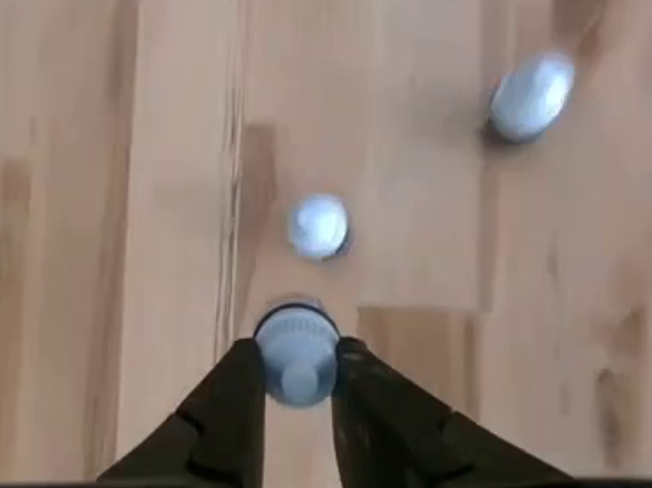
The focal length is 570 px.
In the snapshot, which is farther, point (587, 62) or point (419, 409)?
point (587, 62)

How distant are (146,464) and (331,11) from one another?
0.606 feet

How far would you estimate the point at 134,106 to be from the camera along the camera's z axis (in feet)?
0.697

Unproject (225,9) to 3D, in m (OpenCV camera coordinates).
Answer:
(-0.038, -0.087, 0.212)

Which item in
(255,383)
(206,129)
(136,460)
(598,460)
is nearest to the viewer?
(136,460)

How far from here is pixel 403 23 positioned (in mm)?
205

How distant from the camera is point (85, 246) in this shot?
0.690 ft

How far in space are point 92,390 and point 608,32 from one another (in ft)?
0.710

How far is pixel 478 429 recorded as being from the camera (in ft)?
0.235

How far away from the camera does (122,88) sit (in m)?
0.213

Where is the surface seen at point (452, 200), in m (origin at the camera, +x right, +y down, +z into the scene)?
(0.041, -0.014, 0.198)

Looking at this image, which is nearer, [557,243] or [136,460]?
[136,460]

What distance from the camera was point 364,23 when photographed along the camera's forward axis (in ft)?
0.676

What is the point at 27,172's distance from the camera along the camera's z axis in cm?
21.5

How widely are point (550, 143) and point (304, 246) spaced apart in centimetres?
9.0

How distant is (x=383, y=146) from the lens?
202mm

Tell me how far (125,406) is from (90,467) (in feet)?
0.094
